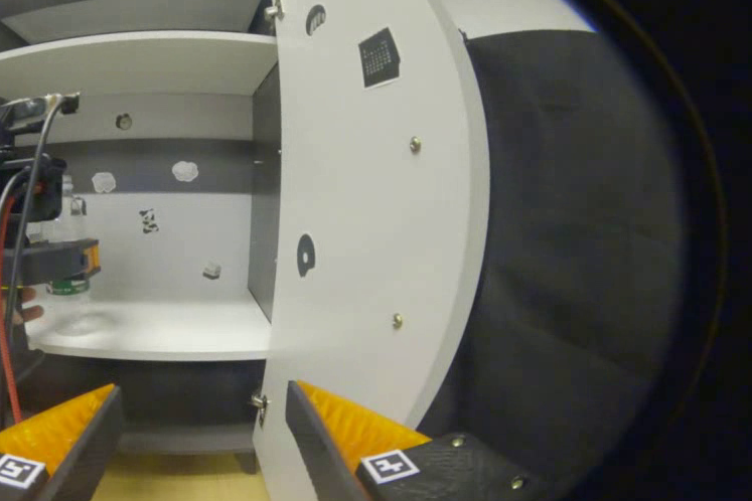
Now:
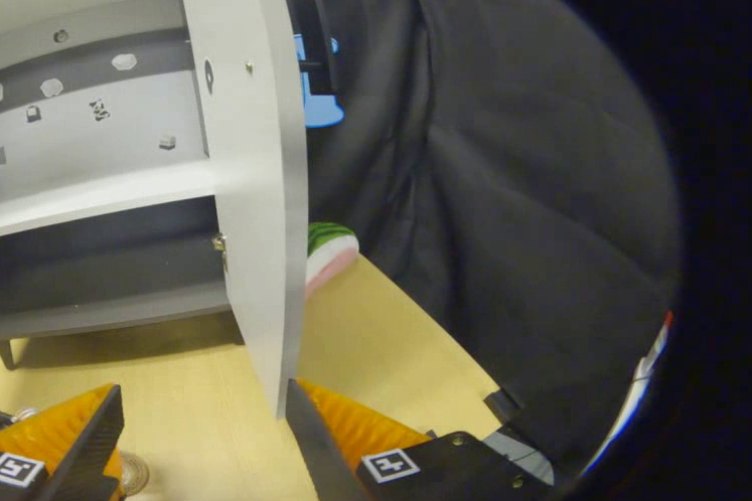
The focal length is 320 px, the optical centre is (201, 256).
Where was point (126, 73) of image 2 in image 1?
[184, 186]
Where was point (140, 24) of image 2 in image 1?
[210, 128]
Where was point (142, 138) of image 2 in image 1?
[187, 262]
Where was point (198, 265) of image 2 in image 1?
[228, 407]
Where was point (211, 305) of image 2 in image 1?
[233, 447]
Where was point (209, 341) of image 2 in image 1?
[222, 470]
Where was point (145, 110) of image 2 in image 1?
[197, 230]
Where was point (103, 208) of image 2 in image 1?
[145, 356]
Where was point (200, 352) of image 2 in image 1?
[211, 477]
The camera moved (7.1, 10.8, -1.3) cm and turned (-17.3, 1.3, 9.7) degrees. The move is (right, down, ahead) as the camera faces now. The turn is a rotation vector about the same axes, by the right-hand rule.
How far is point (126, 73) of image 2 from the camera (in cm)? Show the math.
In image 1: (184, 186)
Lens distortion: too large to triangulate
Estimated depth ~ 55.5 cm
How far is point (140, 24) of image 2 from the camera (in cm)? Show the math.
In image 1: (210, 128)
Lens distortion: too large to triangulate
Estimated depth ~ 49.8 cm
